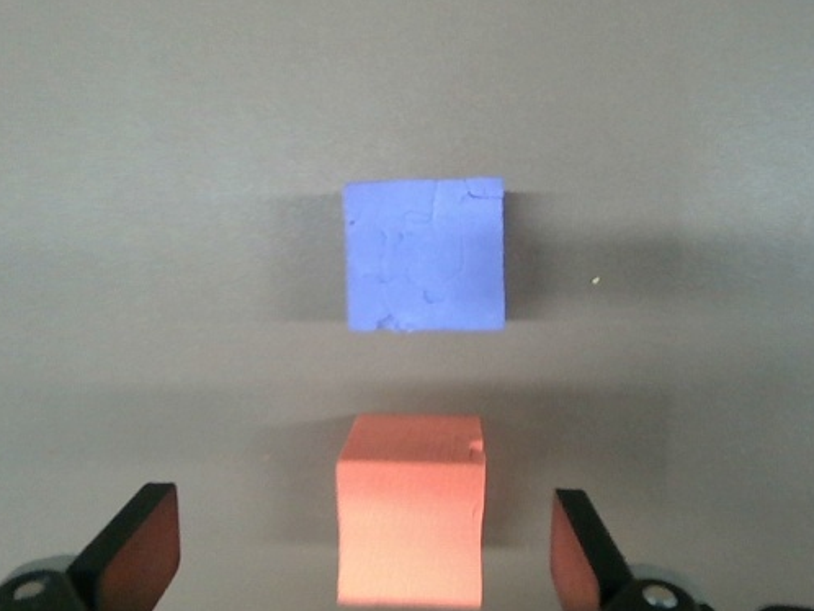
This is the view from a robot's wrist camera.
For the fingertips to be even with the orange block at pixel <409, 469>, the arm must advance 3.5 inches.
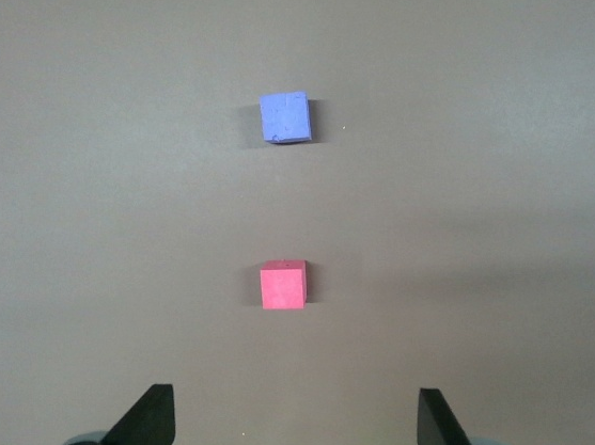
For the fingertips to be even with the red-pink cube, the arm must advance 17.0 inches.
